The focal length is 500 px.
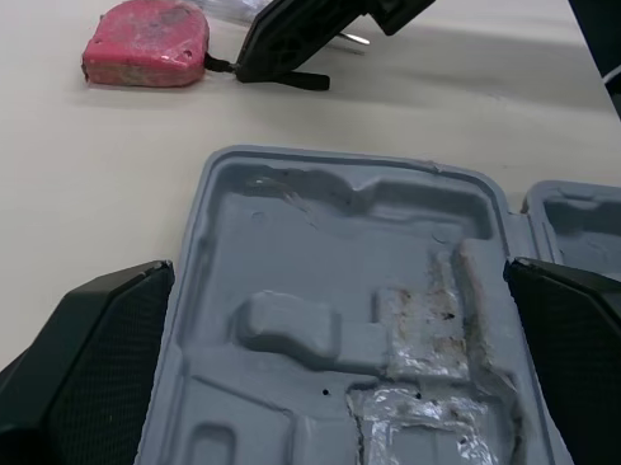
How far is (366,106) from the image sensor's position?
0.265 meters

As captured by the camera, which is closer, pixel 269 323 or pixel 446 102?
pixel 269 323

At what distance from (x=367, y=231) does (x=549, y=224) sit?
0.231ft

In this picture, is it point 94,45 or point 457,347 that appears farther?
point 94,45

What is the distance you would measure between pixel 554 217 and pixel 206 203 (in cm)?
14.0

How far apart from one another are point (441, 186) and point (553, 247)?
0.158 ft

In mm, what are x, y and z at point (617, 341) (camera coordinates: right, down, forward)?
(42, 15, 68)

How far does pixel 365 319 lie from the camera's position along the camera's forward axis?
180 millimetres

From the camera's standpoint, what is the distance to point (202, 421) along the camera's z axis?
0.152 m

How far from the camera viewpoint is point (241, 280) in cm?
18.5

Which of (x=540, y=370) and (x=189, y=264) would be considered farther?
(x=189, y=264)

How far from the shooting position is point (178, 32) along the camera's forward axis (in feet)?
0.876

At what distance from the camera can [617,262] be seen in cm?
19.9

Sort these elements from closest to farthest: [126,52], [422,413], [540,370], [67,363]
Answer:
1. [67,363]
2. [540,370]
3. [422,413]
4. [126,52]

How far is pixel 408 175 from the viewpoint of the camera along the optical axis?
0.204m

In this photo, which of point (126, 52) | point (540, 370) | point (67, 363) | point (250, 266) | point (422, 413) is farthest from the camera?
point (126, 52)

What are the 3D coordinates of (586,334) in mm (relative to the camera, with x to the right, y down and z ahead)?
(42, 15, 75)

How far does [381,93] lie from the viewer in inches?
10.71

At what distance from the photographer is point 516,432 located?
0.157 meters

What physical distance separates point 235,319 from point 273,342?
0.018 meters

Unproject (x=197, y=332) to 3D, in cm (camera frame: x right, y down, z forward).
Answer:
(-3.9, 3.4, 16.9)

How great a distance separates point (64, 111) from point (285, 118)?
4.53 inches

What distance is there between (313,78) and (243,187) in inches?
3.77
